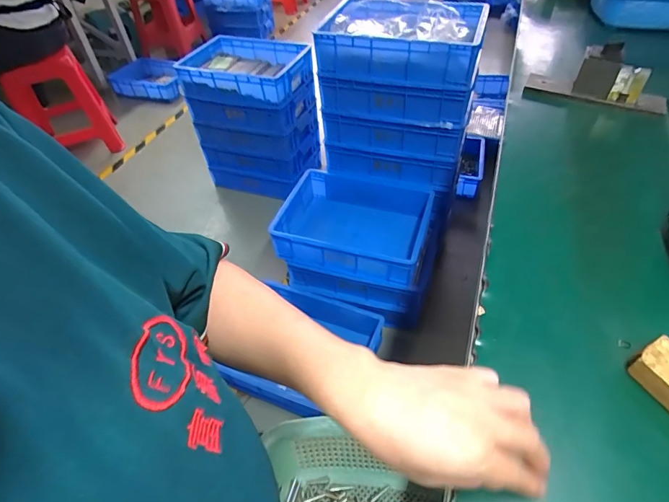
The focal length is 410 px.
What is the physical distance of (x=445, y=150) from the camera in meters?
1.100

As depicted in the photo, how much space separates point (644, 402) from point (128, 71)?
9.104ft

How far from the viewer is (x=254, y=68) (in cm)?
150.6

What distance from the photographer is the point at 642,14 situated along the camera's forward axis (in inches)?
31.30

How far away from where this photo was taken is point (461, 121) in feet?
3.361

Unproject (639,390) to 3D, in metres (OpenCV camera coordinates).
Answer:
(0.251, 0.114, 0.328)

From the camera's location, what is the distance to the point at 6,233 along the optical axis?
0.172 m

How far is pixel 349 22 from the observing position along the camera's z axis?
1.101 metres

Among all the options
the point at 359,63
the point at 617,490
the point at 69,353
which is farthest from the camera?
the point at 359,63

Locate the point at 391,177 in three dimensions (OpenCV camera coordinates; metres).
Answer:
(0.168, -0.217, 1.197)

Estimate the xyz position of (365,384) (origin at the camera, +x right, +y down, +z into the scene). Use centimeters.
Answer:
(2.1, 8.7, 27.0)

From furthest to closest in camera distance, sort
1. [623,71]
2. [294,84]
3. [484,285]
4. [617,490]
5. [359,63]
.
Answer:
[294,84] → [359,63] → [623,71] → [484,285] → [617,490]

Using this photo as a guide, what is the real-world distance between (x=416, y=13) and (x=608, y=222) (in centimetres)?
87.0

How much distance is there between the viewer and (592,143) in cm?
56.6

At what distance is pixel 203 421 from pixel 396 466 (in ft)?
0.436

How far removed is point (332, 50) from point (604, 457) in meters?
1.010

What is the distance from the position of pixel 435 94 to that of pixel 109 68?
2263mm

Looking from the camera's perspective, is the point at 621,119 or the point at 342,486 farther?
the point at 621,119

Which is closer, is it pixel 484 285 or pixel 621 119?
pixel 484 285

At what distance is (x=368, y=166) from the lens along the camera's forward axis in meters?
1.207

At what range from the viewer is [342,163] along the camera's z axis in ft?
4.054

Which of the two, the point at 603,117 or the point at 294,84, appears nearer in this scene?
the point at 603,117

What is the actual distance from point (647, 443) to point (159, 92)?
246.9cm
